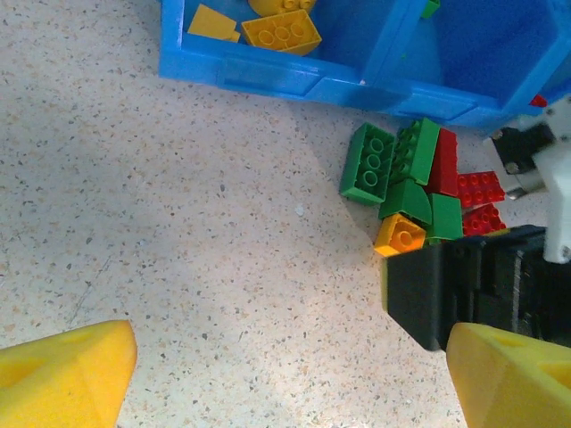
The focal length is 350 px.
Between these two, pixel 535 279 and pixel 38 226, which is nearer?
pixel 535 279

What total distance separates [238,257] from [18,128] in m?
0.165

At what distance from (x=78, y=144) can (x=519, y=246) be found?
10.43 inches

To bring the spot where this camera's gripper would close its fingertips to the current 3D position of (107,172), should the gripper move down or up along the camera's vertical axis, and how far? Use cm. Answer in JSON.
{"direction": "up", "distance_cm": 6.2}

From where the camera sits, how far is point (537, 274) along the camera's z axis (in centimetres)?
15.6

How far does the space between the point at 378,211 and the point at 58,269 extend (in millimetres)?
243

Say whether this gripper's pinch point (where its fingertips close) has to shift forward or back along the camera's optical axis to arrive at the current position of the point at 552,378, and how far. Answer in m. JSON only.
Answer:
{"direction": "back", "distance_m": 0.030}

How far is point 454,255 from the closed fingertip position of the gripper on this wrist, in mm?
122

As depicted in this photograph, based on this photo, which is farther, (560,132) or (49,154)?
(49,154)

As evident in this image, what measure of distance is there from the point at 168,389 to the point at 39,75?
0.224 metres

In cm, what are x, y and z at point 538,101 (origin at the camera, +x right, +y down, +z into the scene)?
(28.7, -12.7, 38.9)

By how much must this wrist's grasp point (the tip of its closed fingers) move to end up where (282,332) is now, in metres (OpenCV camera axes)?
(-0.003, 0.051, 0.157)

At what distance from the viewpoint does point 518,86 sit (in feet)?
0.975

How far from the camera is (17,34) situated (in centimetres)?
23.2

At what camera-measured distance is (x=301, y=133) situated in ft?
0.973

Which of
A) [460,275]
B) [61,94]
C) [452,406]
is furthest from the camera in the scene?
[452,406]

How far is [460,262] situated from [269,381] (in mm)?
149

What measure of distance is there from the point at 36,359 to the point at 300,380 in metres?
0.207

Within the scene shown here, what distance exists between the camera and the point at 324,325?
26.3 centimetres

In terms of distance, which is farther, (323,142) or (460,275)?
(323,142)

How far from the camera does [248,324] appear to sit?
0.243 metres

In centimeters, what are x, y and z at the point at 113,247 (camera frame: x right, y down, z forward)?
(-11.1, 2.2, 22.4)

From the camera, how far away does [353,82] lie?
256mm

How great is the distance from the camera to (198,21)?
0.246 meters

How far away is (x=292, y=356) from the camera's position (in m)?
0.249

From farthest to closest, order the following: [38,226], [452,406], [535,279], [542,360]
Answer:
1. [452,406]
2. [38,226]
3. [535,279]
4. [542,360]

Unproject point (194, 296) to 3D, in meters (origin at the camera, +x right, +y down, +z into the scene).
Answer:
(-0.062, 0.056, 0.234)
